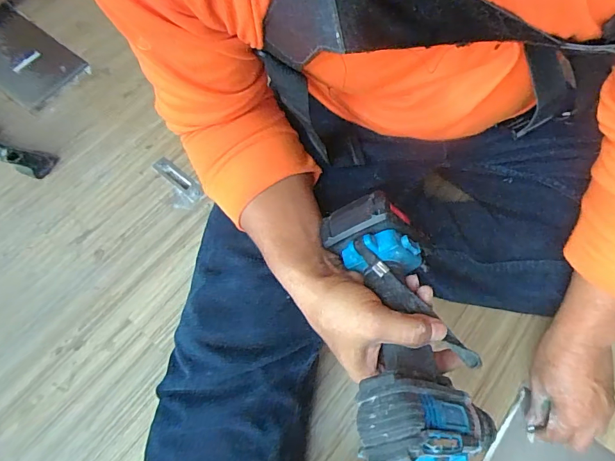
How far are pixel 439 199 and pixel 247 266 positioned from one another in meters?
0.25

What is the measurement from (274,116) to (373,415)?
28.5 centimetres

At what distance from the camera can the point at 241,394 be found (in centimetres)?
40.6

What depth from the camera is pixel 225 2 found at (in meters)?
0.26

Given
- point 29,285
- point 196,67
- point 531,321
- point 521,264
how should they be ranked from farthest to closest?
1. point 29,285
2. point 531,321
3. point 521,264
4. point 196,67

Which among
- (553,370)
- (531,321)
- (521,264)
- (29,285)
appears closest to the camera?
(553,370)

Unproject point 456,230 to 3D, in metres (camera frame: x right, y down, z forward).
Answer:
(0.186, -0.001, 0.493)

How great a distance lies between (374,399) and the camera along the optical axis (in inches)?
11.23

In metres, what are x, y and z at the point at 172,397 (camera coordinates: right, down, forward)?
(-0.121, 0.153, 0.420)

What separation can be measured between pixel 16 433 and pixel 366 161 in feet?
1.74

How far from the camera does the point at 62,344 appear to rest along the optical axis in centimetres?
59.2

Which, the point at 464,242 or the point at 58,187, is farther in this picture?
the point at 58,187

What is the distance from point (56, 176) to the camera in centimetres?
68.5

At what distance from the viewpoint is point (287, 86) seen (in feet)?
1.11

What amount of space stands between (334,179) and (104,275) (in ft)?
1.27

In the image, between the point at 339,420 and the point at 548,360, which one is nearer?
the point at 548,360

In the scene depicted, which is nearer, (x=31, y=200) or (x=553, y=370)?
(x=553, y=370)

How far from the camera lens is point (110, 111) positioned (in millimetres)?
734

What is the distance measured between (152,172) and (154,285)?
18.3 centimetres

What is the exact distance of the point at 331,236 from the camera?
0.37 metres

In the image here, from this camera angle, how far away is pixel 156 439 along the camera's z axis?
0.43m

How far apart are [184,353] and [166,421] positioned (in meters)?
0.07

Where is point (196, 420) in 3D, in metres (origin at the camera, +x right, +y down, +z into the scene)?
(-0.097, 0.171, 0.410)
